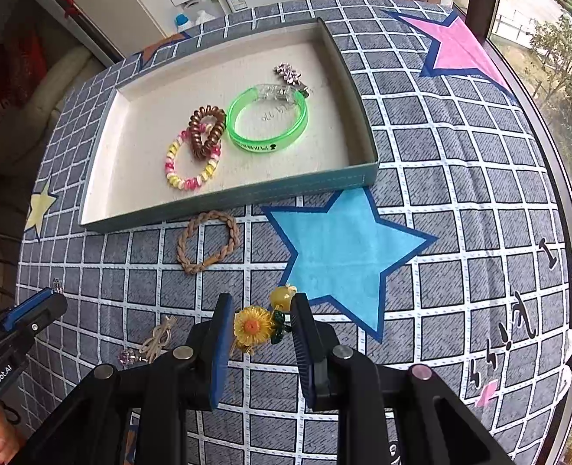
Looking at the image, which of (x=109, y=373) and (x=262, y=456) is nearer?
(x=109, y=373)

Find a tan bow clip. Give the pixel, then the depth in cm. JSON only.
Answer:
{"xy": [158, 338], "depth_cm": 20.1}

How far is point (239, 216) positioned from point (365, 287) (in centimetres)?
11.6

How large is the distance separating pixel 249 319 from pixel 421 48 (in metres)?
0.34

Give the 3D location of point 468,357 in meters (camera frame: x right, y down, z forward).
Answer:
(0.143, 0.093, 0.152)

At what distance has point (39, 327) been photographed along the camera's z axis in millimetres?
120

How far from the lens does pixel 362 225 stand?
0.648ft

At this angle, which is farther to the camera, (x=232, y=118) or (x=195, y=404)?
(x=232, y=118)

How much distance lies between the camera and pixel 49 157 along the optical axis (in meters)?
0.34

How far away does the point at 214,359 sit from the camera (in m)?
0.07

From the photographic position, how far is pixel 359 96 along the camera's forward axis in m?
0.19

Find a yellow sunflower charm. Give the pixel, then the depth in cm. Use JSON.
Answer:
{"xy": [253, 325], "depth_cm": 11.9}

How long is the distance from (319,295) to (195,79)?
0.29m

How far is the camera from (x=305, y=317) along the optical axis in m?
0.10

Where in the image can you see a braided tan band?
(208,247)

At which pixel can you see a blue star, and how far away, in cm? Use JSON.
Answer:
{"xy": [346, 252], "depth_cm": 19.5}

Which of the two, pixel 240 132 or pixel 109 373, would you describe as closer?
pixel 109 373

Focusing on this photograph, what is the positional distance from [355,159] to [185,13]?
1417 millimetres

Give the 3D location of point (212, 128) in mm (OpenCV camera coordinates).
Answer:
(-70, -103, 240)

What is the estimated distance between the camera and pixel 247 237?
0.701 feet

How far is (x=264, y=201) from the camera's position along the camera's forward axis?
0.21 meters
